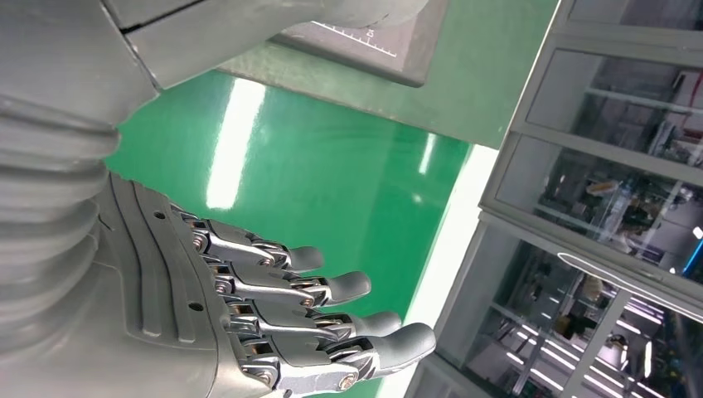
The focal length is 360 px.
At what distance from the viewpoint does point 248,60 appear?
26.0cm
